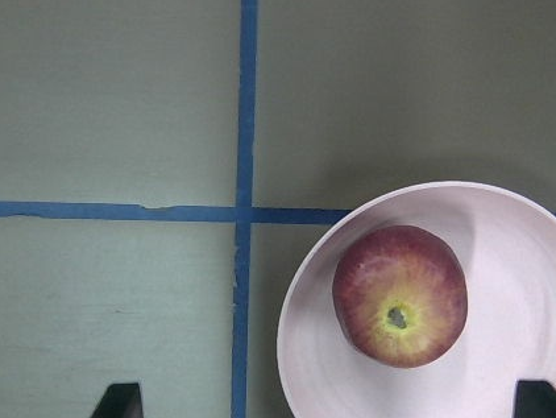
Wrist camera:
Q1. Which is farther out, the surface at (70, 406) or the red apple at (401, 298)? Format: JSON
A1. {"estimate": "surface at (70, 406)"}

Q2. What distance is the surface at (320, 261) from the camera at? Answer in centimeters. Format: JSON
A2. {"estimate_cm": 36.5}

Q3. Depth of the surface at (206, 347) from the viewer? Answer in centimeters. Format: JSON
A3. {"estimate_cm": 39.4}

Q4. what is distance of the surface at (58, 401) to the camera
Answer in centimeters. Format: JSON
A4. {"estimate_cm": 40.0}

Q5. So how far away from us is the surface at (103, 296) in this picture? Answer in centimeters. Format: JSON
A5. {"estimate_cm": 38.9}

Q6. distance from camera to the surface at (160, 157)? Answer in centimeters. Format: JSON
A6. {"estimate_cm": 37.6}

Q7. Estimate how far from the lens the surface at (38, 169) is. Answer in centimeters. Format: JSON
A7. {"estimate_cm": 37.7}

